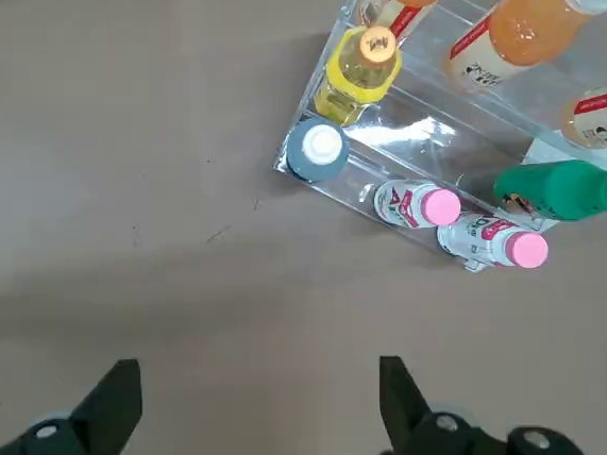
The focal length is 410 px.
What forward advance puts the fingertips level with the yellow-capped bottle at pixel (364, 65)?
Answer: 19.5 cm.
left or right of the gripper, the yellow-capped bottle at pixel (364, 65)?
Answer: Right.
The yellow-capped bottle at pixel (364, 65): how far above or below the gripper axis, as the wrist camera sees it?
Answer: Up by 15.5 cm.
